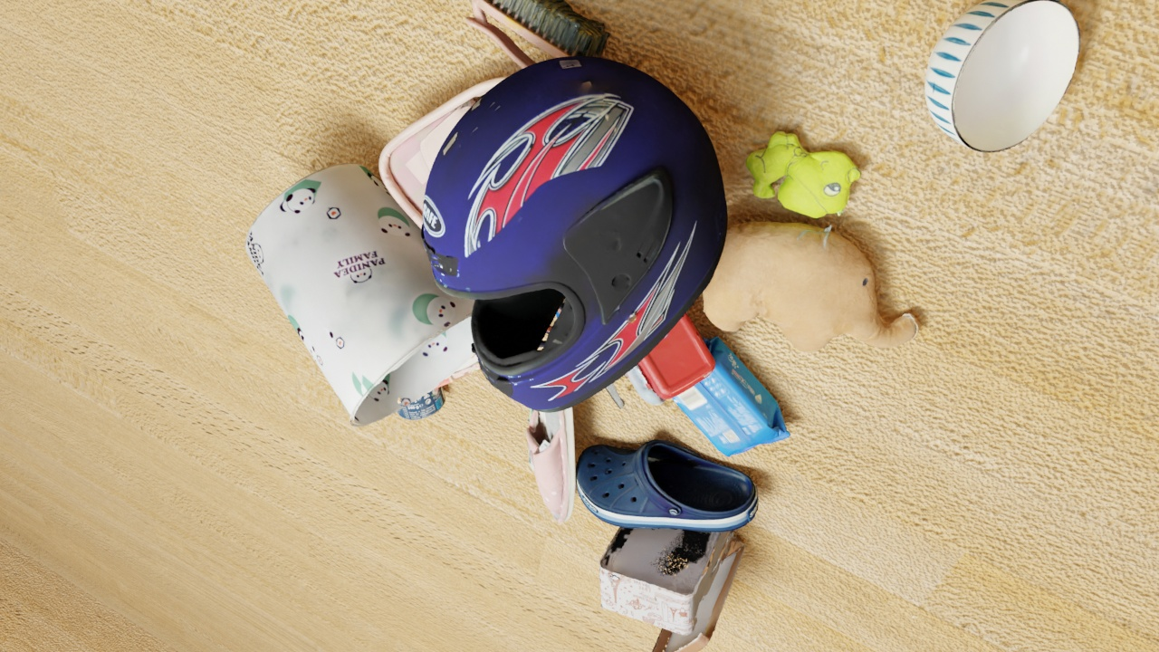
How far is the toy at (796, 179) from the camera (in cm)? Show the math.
Edges: (748, 155), (850, 195)
Real span ≈ 10.5 cm
Apparent span = √((850 - 748)² + (195 - 155)²) = 110 px
Focal length ≈ 830 px
Depth = focal length × real span / apparent span = 830 × 10.5 / 110 = 79.2 cm
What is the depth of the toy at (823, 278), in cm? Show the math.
Edges: (713, 274), (918, 326)
Real span ≈ 21.4 cm
Apparent span = √((918 - 713)² + (326 - 274)²) = 211 px
Depth = focal length × real span / apparent span = 830 × 21.4 / 211 = 84.2 cm
